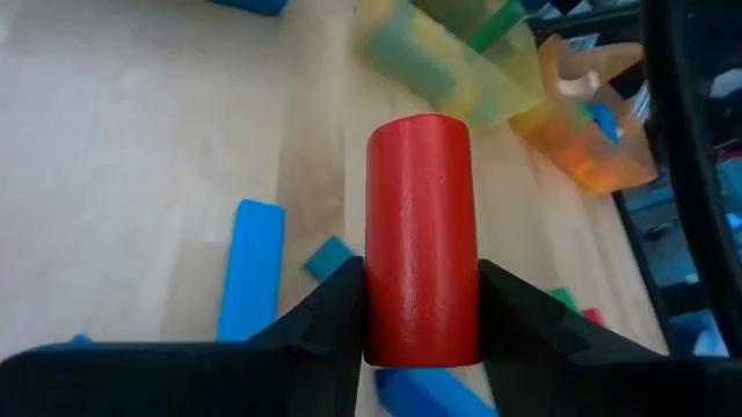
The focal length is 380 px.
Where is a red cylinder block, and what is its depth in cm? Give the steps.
Location: (420, 220)
Endpoints: (419, 114), (423, 366)
Apparent size = sqrt((423 - 419)**2 + (366 - 114)**2) = 252 px
Real size ~ 6.0 cm
Depth = focal length * real size / apparent size = 380 * 6.0 / 252 = 9.0 cm
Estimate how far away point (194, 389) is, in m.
0.036
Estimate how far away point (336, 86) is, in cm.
29.2
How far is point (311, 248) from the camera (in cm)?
22.4
